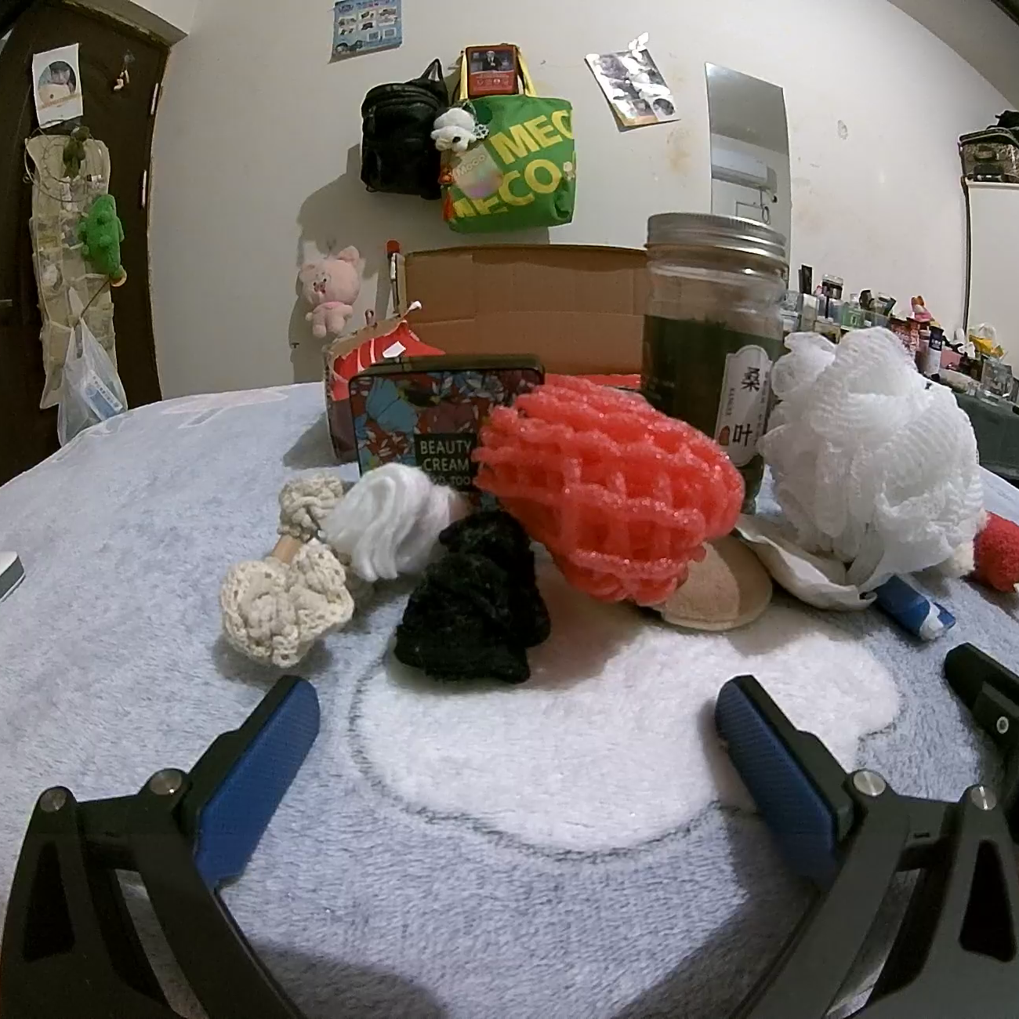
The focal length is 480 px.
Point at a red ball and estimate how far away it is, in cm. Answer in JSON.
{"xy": [613, 483], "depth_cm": 9.9}
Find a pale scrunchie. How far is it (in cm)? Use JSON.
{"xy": [390, 518], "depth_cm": 12.3}
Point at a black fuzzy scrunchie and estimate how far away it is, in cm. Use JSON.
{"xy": [473, 617], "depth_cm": 11.4}
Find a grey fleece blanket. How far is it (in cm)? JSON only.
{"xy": [465, 857], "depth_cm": 7.8}
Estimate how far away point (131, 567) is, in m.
0.162
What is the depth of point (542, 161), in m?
0.868
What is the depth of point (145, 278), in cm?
102.0
